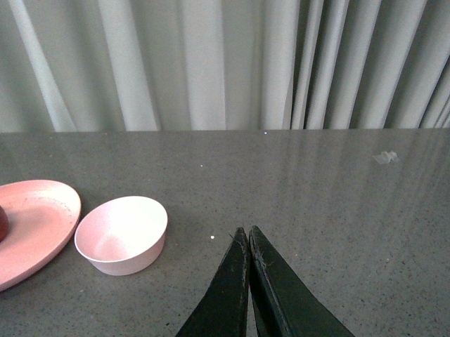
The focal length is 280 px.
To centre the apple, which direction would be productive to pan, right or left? Left
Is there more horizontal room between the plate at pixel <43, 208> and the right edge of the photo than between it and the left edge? Yes
